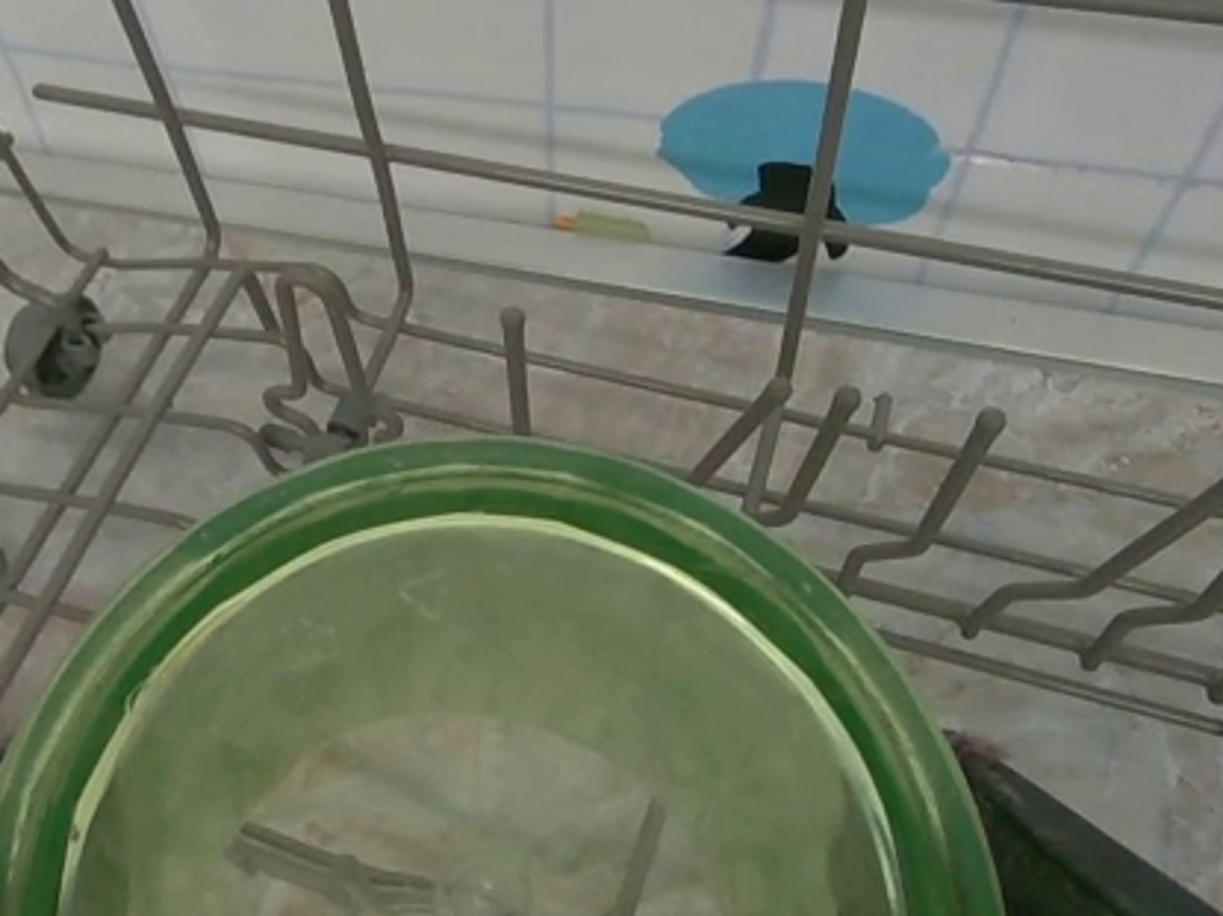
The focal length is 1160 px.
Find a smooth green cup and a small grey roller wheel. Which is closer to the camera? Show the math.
Smooth green cup: at (570, 752), depth ≈ 8.7 cm
Small grey roller wheel: at (54, 346), depth ≈ 35.4 cm
Comparison: 8.7 < 35.4
Answer: smooth green cup
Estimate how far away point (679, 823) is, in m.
0.083
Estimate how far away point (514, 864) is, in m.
0.081
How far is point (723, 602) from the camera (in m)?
0.087
